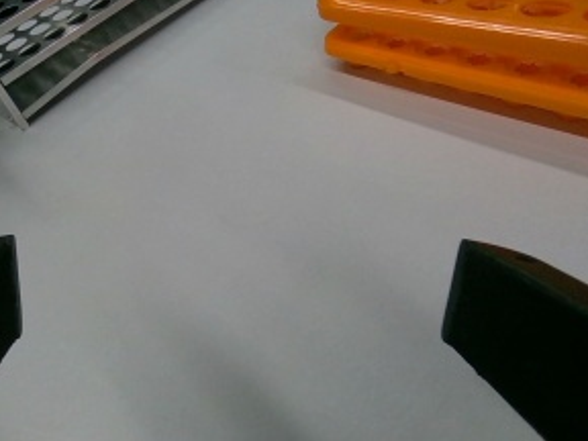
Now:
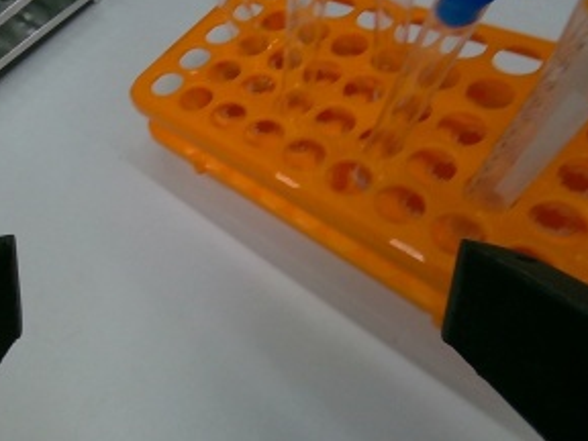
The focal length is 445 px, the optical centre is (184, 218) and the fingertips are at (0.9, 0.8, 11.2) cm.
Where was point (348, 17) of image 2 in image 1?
out of view
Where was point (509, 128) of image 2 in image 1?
out of view
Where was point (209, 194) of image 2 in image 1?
[397, 100]
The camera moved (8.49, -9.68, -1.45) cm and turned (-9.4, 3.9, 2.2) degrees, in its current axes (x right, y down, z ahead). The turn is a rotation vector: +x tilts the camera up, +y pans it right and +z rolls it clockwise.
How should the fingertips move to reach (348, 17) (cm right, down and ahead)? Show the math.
In image 1: out of view, so can't triangulate
Depth: about 22.8 cm
Right of the camera = (x - centre x) * depth / focal length = (348 - 184) * 22.8 / 445 = 8.4 cm
Down from the camera = (y - centre y) * depth / focal length = (17 - 218) * 22.8 / 445 = -10.3 cm
Offset = (right, down, depth) - fingertips = (8.4, -10.3, 22.8) - (0.9, 0.8, 11.2) = (7.5, -11.1, 11.6) cm
Is that point where the fingertips would close? no
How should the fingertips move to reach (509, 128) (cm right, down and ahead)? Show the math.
In image 1: out of view, so can't triangulate
Depth: about 14.2 cm
Right of the camera = (x - centre x) * depth / focal length = (509 - 184) * 14.2 / 445 = 10.4 cm
Down from the camera = (y - centre y) * depth / focal length = (128 - 218) * 14.2 / 445 = -2.9 cm
Offset = (right, down, depth) - fingertips = (10.4, -2.9, 14.2) - (0.9, 0.8, 11.2) = (9.5, -3.7, 3.0) cm
Is that point where the fingertips would close? no
